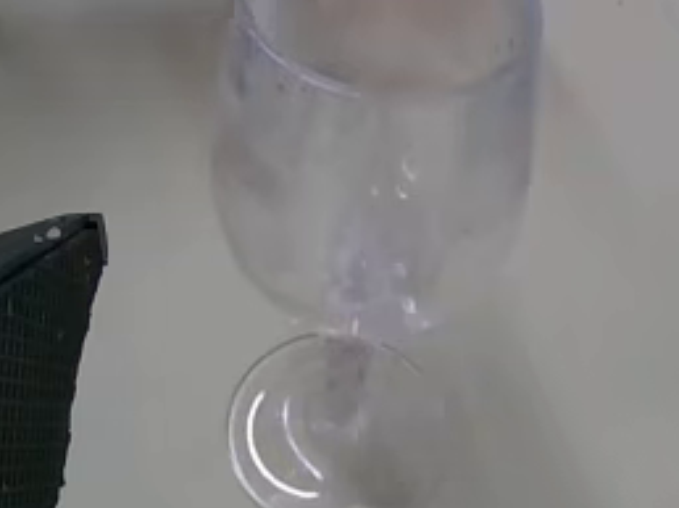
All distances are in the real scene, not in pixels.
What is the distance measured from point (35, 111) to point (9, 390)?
0.325m

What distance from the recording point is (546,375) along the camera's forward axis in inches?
13.36

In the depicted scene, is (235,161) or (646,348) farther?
(646,348)

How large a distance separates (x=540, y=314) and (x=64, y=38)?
21.4 centimetres

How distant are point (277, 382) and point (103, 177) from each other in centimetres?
10.2

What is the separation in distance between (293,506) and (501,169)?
141mm

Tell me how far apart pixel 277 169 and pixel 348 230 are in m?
0.018

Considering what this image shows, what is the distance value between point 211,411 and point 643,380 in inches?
5.44

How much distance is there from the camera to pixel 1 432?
78 millimetres

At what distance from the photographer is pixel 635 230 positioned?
37.6cm

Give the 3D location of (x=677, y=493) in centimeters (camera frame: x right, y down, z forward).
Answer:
(10.2, 7.1, 32.1)

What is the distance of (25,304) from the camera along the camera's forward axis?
8.3 cm

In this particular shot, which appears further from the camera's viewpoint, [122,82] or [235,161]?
[122,82]

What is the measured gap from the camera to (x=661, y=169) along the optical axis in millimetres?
394

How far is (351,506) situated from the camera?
31.0 centimetres

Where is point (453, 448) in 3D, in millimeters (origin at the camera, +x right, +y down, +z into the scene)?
(35, 58, 323)

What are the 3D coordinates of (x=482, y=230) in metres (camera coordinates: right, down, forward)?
(0.030, -0.005, 0.218)

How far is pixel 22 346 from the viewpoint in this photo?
0.271 ft

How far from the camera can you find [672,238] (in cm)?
37.4

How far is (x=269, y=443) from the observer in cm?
31.9

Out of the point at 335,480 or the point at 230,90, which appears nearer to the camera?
the point at 230,90
